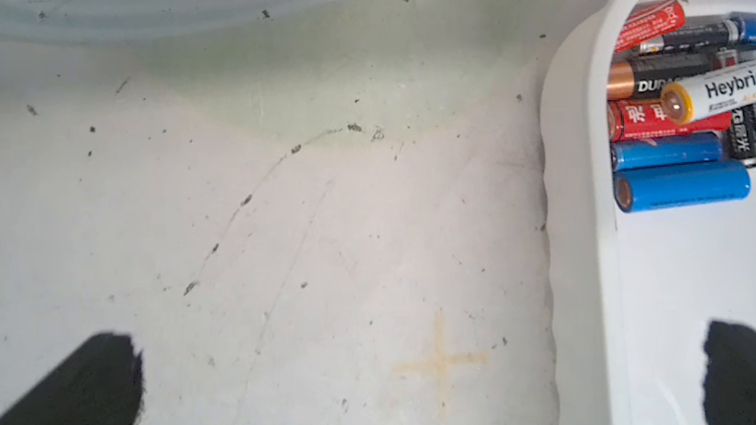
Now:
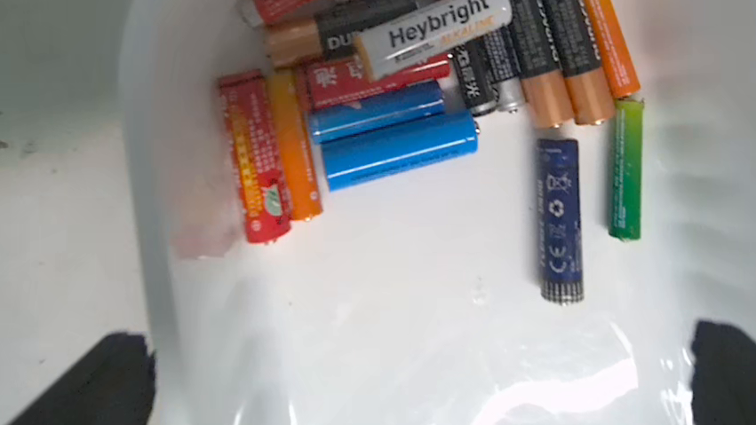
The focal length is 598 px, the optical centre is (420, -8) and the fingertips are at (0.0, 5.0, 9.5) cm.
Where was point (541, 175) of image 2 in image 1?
out of view
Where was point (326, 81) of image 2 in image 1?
[636, 117]
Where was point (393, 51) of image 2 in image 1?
[708, 101]
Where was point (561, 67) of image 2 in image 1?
out of view
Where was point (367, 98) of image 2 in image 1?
[661, 137]
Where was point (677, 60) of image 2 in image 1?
out of view
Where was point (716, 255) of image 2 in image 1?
out of view
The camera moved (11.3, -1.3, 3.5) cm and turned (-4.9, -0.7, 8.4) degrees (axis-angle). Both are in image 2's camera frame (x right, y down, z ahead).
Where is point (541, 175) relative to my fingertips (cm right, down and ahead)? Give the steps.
In image 1: out of view, so can't triangulate
Depth ~ 19.4 cm
Right of the camera ~ 3.9 cm
Down from the camera ~ 5.5 cm
Offset = (right, down, depth) - fingertips = (3.9, 5.5, 19.4) - (0.0, 5.0, 9.5) = (3.9, 0.5, 9.9) cm
Would the fingertips close on that exact spot? no
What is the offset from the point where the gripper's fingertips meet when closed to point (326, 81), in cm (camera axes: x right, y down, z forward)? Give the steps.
In image 1: (636, 117)
Lens distortion: small
Without the rotation = (636, 117) rotated by (4.9, 0.7, -8.4) degrees = (654, 32)
Parallax in x = 654 - 326 = 328 px
Pixels from centre = 654 - 420 = 234 px
Depth = (focal length * move right - pixels from centre * move ahead) / parallax = (598 * 11.3 - 234 * 3.5) / 328 = (6757.4 - 819) / 328 = 5938.4 / 328 = 18.1 cm
Right of the camera ~ -2.9 cm
Down from the camera ~ 2.5 cm
Offset = (right, down, depth) - fingertips = (-2.9, 2.5, 18.1) - (0.0, 5.0, 9.5) = (-2.9, -2.5, 8.6) cm
Would the fingertips close on that exact spot? no
